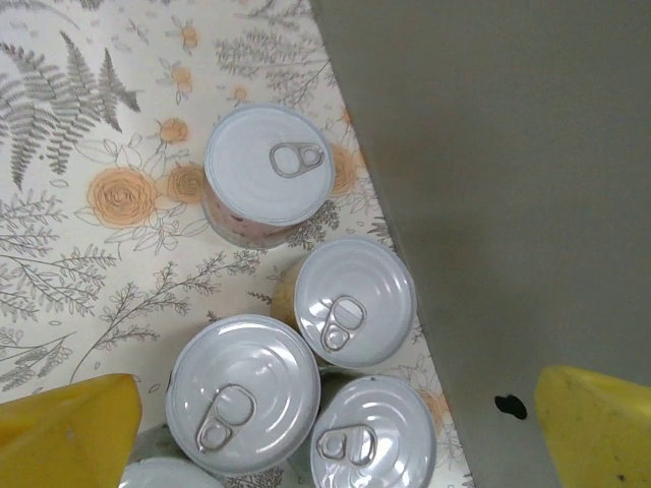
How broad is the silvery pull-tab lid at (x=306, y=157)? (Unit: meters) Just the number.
0.021
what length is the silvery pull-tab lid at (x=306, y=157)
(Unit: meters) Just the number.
0.031
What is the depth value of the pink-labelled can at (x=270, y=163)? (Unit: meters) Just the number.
0.226
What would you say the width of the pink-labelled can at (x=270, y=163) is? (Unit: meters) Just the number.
0.072
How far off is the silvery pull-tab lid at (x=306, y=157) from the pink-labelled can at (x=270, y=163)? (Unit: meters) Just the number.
0.023
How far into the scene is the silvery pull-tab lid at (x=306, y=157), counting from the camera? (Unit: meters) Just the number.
0.234
